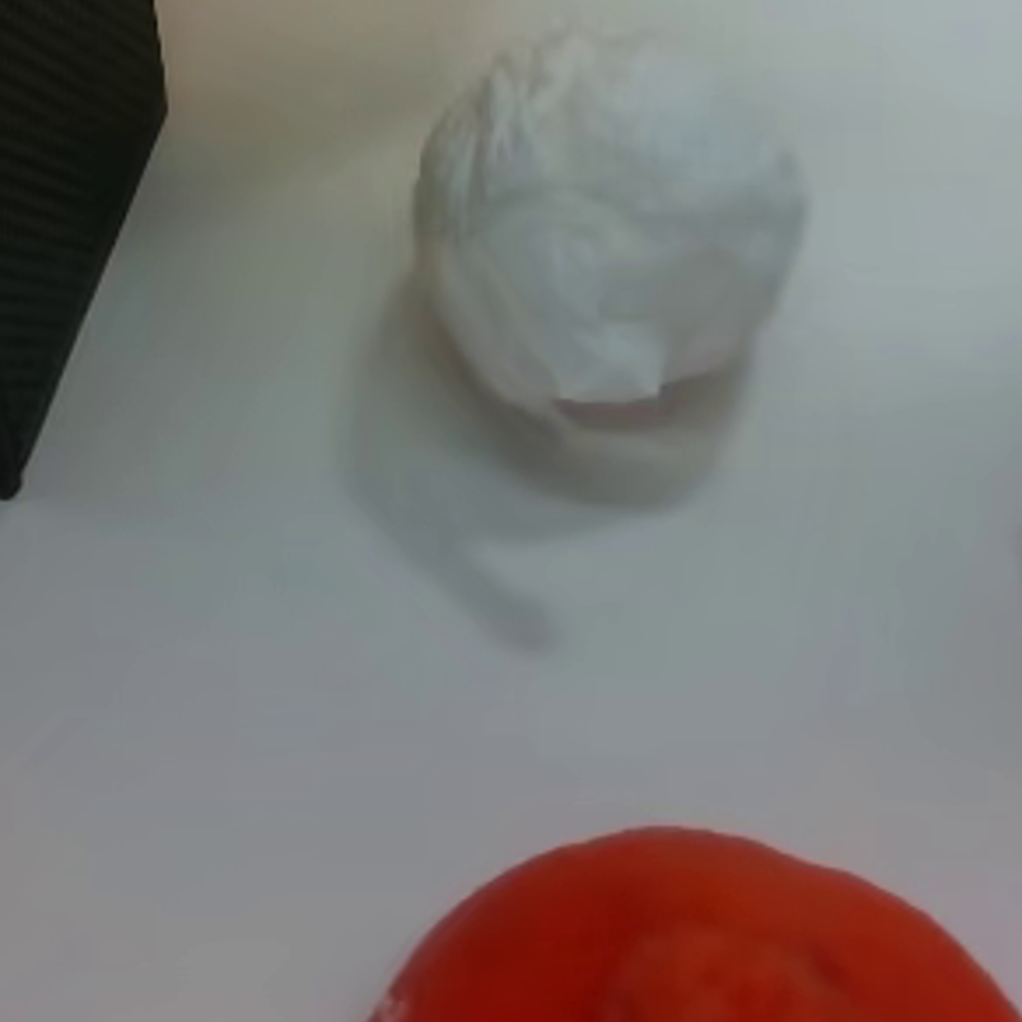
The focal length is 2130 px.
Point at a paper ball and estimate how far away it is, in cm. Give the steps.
Pixel: (614, 222)
Endpoints: (486, 384), (709, 74)
Apparent size = √((709 − 486)² + (384 − 74)²) = 382 px
Actual size ≈ 5.0 cm
Distance from the camera = focal length × actual size / apparent size = 2130 × 5.0 / 382 = 27.9 cm
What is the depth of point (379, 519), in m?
0.289
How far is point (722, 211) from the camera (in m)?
0.274
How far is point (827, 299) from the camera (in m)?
0.307
